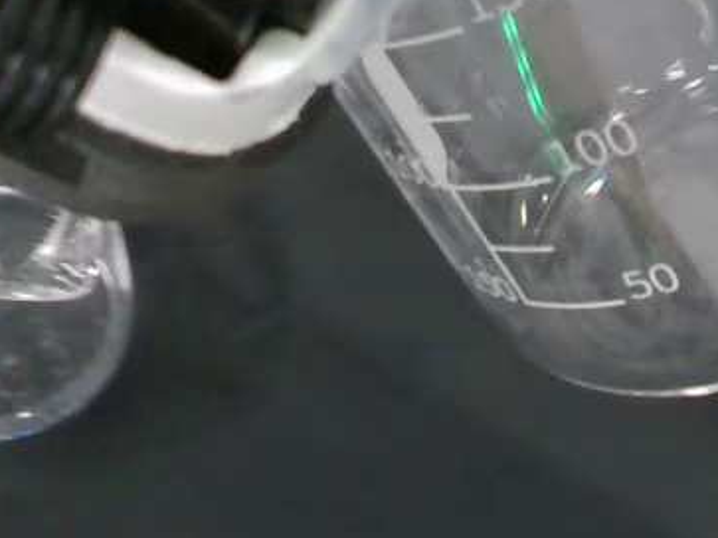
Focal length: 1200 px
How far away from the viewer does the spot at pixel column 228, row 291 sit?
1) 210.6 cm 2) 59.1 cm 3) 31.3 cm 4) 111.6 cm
3
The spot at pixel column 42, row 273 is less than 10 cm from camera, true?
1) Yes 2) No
2
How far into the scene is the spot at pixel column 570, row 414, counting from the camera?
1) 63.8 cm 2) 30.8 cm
2
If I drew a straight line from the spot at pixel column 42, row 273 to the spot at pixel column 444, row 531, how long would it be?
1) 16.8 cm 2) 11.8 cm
2
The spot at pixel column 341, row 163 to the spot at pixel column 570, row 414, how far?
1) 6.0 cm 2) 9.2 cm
2
